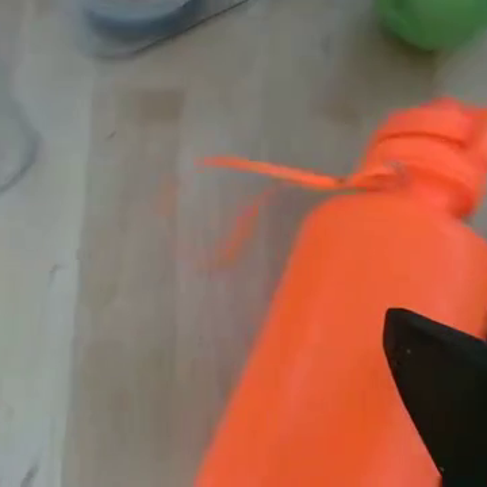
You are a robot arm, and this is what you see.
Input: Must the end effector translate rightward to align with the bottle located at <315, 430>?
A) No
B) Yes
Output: B) Yes
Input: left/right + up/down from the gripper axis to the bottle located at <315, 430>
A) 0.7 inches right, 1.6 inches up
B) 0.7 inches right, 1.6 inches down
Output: B) 0.7 inches right, 1.6 inches down
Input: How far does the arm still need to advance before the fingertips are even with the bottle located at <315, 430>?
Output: 0.3 inches
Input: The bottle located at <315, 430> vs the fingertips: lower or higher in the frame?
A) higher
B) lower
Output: B) lower
